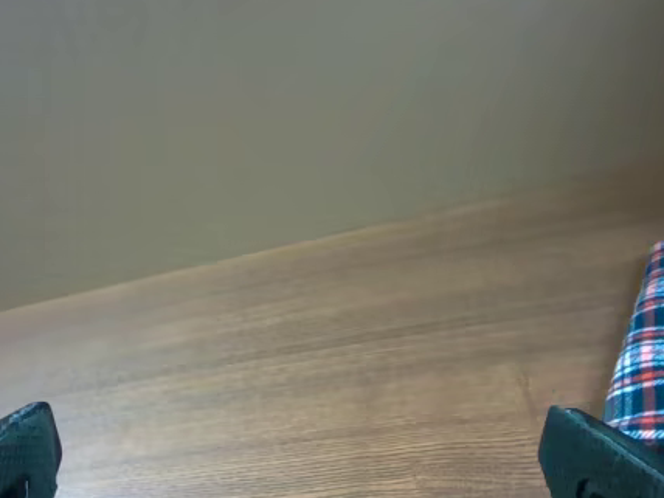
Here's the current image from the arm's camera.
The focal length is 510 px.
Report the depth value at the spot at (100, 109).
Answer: 0.569 m
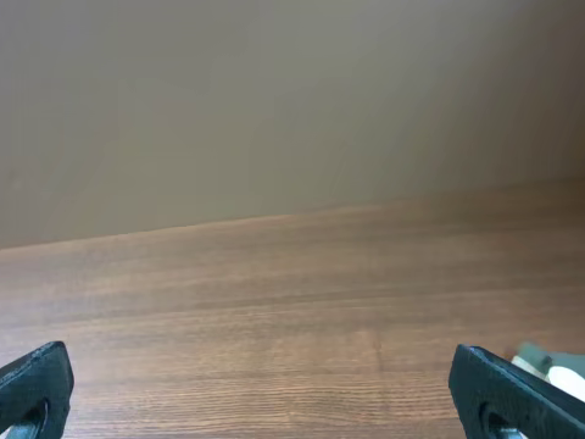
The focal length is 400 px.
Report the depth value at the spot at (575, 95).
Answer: 0.528 m
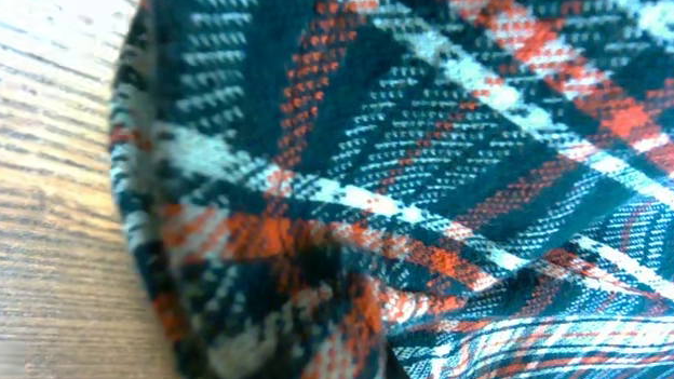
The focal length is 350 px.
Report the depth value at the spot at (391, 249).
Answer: 0.093 m
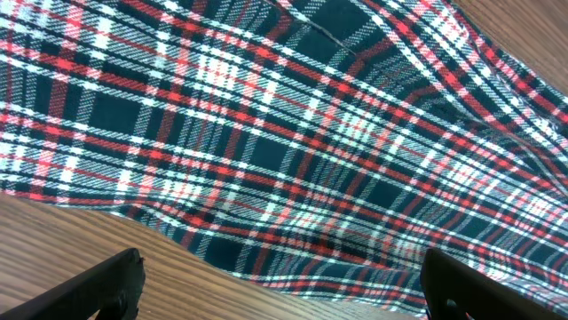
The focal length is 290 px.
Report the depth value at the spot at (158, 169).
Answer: 0.183 m
